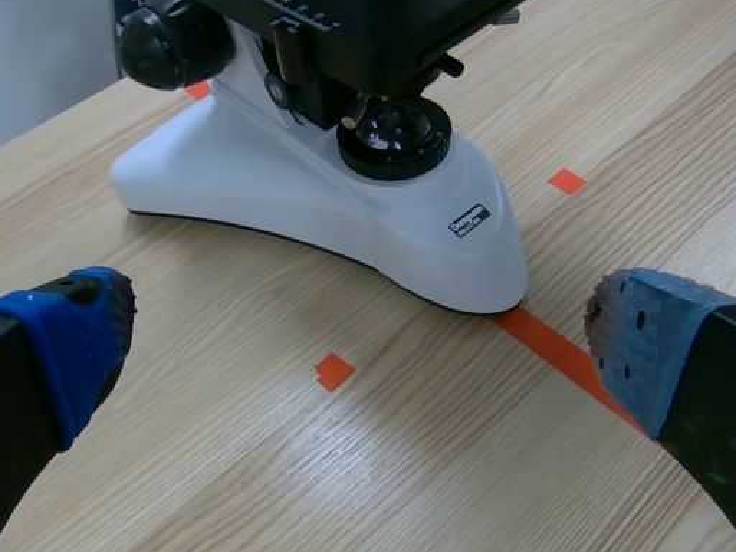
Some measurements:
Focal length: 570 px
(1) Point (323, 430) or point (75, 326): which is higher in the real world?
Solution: Point (75, 326) is higher.
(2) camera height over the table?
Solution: The camera is at 288 millimeters.
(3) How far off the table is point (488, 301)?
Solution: It's 22 millimeters up.
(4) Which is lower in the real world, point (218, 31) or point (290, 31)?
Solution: It's point (218, 31).
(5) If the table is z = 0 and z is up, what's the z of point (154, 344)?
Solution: It's 0 millimeters up.
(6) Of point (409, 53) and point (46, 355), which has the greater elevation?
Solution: Point (46, 355) is higher.
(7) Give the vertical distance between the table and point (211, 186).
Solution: It's 47 millimeters up.
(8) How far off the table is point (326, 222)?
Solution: It's 42 millimeters up.
